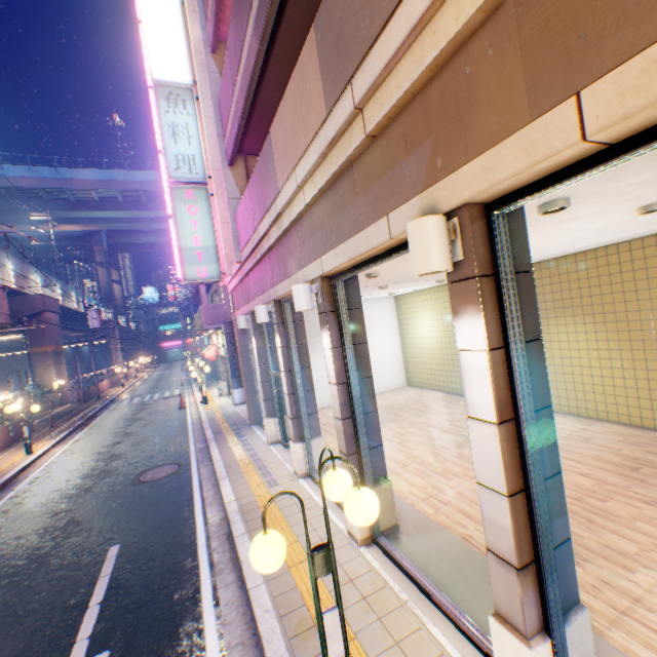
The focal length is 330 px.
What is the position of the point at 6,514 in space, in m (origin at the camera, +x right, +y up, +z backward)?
(-8.47, -4.90, -8.64)

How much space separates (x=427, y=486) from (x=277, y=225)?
5.91 meters

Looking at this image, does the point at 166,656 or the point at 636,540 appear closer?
the point at 166,656

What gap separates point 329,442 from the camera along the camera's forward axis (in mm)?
9805

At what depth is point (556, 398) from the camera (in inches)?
373

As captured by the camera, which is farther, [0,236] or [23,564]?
[0,236]

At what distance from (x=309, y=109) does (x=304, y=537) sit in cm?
643

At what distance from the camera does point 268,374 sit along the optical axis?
34.4 ft

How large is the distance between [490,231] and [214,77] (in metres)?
10.1

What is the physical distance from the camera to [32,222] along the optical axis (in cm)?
4556

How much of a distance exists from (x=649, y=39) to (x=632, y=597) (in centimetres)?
518

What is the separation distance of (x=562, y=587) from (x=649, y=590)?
2.11 metres

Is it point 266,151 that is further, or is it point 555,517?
point 266,151

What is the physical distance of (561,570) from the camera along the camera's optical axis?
2.72 meters

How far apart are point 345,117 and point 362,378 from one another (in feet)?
11.8

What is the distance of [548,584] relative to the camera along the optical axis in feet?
8.43

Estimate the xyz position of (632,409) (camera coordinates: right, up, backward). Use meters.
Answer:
(7.29, -1.93, -7.87)

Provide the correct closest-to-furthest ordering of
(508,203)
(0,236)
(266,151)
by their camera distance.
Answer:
1. (508,203)
2. (266,151)
3. (0,236)

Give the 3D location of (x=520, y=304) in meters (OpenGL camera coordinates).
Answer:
(1.57, 0.20, -2.69)

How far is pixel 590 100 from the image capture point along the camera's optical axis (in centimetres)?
167

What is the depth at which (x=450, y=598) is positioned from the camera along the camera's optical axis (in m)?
3.97

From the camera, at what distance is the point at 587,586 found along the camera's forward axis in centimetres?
387

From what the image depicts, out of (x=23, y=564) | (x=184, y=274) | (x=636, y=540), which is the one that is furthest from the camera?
(x=184, y=274)
